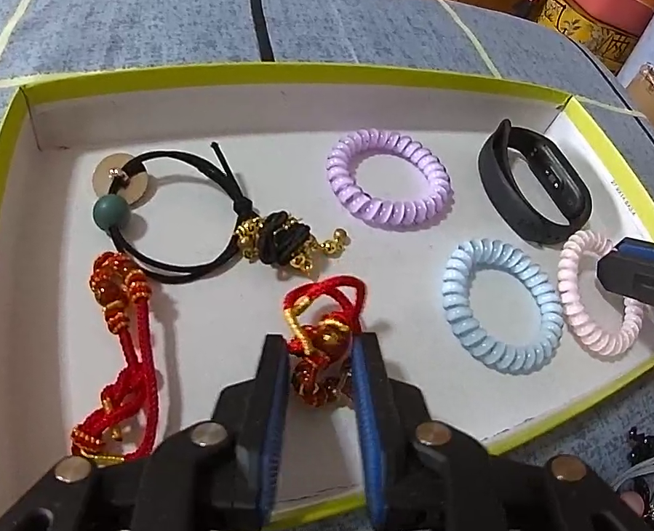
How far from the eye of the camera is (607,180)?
0.672ft

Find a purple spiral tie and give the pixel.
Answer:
[391,176]

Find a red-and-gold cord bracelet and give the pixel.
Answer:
(325,321)

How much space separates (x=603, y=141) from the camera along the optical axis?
0.203 meters

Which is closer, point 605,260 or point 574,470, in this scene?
point 574,470

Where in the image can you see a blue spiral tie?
(500, 307)

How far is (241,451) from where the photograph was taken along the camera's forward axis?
0.075 m

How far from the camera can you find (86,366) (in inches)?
4.61

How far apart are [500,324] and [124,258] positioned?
0.133m

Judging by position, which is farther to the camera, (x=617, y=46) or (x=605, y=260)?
(x=617, y=46)

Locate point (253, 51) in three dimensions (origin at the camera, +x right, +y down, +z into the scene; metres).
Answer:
(-0.039, -0.112, 0.214)

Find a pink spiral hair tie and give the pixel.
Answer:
[580,285]

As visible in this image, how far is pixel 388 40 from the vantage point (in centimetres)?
24.9

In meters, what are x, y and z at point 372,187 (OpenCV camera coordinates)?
(0.018, -0.032, 0.179)

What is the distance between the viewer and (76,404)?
0.111 m

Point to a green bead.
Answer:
(111,213)

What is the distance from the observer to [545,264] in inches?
7.13

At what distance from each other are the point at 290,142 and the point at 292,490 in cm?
13.4

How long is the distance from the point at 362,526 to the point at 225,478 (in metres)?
0.065

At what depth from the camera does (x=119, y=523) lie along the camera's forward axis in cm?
6.3

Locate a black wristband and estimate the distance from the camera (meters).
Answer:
[532, 183], 0.209 meters

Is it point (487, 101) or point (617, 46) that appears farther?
point (617, 46)
